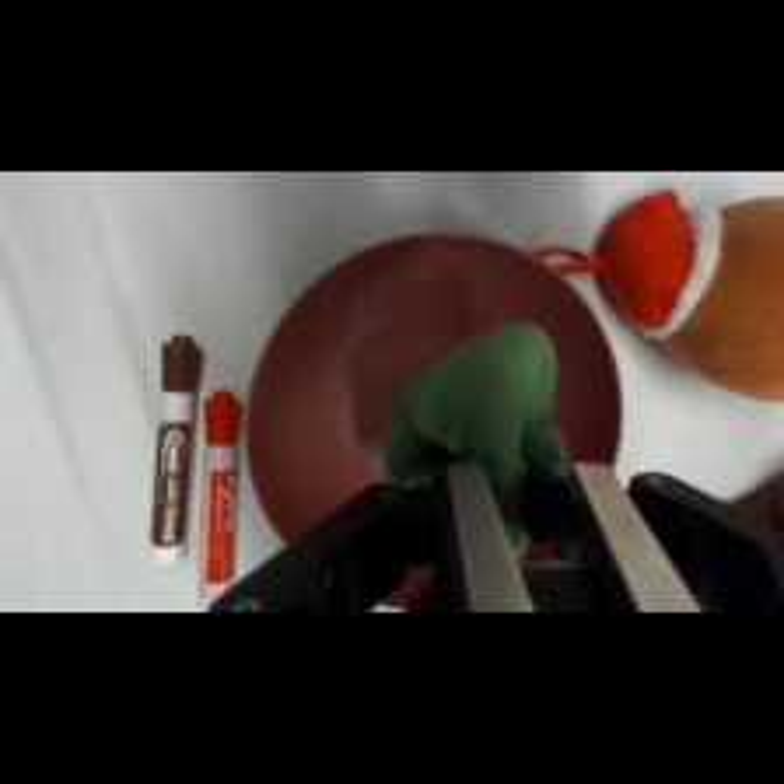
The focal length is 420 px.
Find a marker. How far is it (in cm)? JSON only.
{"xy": [180, 358], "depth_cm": 21.7}
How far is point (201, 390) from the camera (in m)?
0.23
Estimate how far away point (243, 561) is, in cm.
25.1
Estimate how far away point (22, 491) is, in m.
0.23
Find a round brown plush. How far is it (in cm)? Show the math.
Pixel: (733, 337)
Endpoints: (724, 211), (724, 386)
Size in the image = 386 - 211 = 175 px
Physical size ~ 8.8 cm
Distance = focal length * physical size / size in the image = 420 * 8.8 / 175 = 21.1 cm
